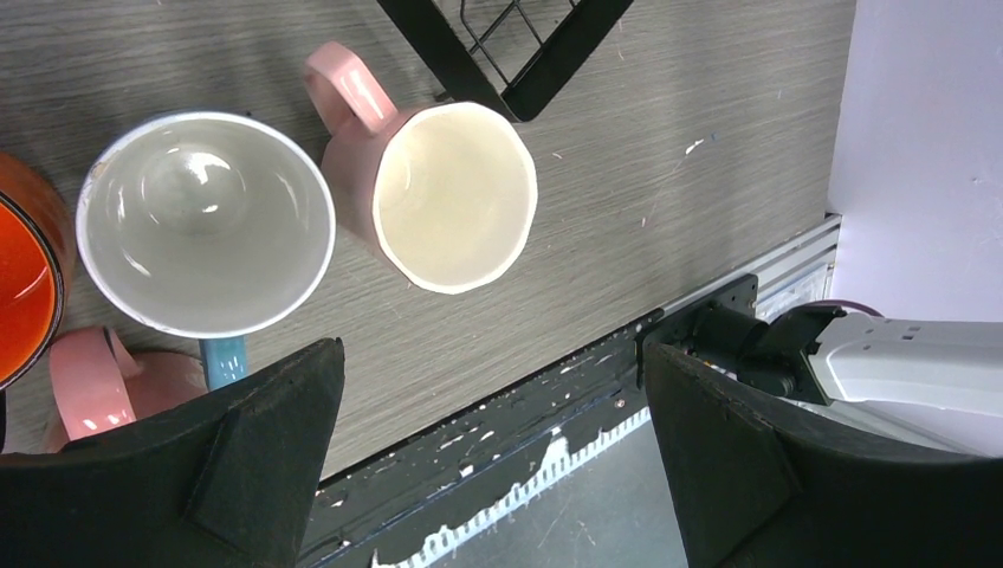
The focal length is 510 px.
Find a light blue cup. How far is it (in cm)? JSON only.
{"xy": [207, 206], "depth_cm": 25.9}
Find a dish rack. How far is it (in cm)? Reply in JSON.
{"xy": [510, 76], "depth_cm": 32.7}
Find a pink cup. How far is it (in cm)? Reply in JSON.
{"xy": [429, 172], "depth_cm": 29.7}
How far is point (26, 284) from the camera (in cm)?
22.9
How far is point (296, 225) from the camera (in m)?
0.22
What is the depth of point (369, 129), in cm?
20.5
